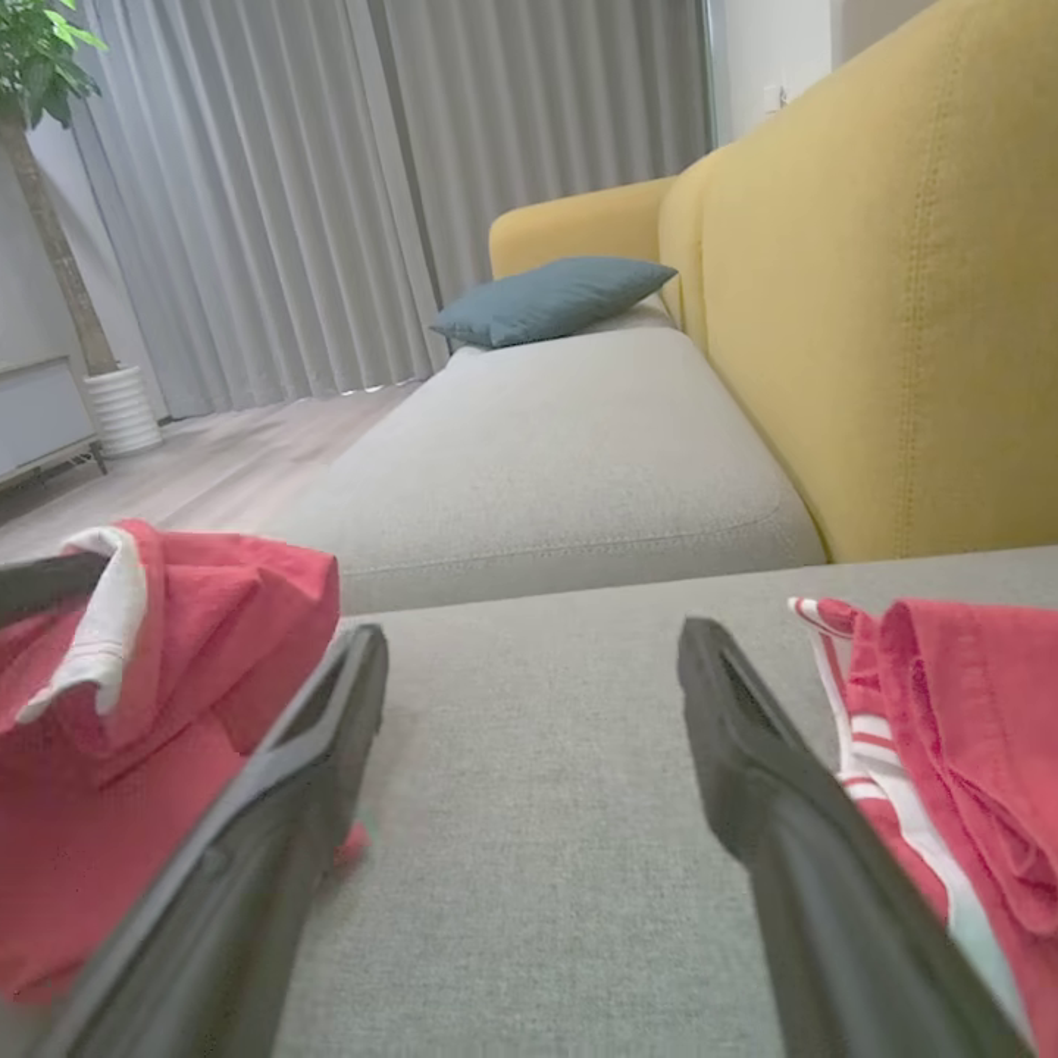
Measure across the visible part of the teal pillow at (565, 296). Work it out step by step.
Real span ≈ 55.0 cm
Opposite edges: (444, 335), (664, 265)
Apparent span = √((664 − 444)² + (335 − 265)²) = 231 px
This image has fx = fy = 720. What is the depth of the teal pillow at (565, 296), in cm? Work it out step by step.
Distance = focal length × real span / apparent span = 720 × 55.0 / 231 = 171.4 cm
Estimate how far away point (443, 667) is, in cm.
36.0
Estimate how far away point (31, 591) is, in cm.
23.2
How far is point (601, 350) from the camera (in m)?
1.275
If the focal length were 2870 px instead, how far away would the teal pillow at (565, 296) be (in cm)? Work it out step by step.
Distance = focal length × real span / apparent span = 2870 × 55.0 / 231 = 683.3 cm
